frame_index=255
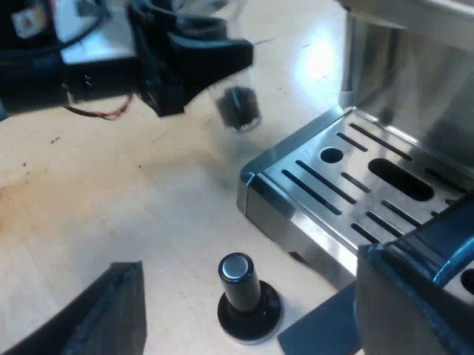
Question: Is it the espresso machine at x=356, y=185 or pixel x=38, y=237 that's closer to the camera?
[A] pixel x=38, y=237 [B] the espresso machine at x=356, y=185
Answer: [B]

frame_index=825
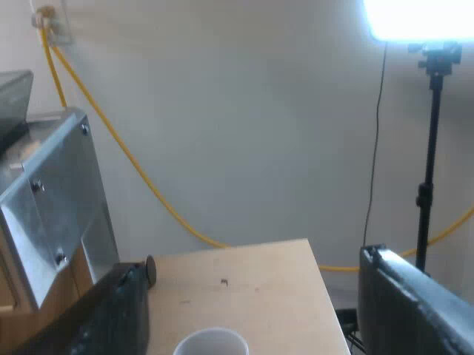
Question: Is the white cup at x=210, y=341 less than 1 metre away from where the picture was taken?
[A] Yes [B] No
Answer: [A]

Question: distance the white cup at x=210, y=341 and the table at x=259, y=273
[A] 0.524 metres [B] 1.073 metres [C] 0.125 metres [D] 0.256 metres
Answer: [D]

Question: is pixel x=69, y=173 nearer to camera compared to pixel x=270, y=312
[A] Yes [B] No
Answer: [A]

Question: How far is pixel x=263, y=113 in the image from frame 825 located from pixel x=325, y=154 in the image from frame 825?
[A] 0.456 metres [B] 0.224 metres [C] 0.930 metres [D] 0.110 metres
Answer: [B]

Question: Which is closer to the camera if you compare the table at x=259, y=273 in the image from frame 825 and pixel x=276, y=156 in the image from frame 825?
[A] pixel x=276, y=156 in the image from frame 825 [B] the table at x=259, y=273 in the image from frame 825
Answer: [B]

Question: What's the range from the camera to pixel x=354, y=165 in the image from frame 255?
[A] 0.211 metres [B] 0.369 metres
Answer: [B]

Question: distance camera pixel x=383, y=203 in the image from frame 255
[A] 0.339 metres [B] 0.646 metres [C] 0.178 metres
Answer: [A]

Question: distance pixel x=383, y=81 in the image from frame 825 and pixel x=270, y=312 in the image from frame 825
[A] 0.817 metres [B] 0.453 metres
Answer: [A]

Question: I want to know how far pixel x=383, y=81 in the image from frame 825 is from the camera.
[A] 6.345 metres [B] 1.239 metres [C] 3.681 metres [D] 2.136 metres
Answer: [B]

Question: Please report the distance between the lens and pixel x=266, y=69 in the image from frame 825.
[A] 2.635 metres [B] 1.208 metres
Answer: [B]

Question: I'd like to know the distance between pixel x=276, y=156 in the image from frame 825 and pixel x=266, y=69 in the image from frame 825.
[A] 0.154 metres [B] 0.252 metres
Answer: [B]

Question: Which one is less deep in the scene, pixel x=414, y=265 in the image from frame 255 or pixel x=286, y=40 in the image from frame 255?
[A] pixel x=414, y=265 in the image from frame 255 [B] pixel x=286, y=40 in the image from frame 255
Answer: [A]

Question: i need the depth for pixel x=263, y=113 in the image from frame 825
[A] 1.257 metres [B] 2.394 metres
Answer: [A]

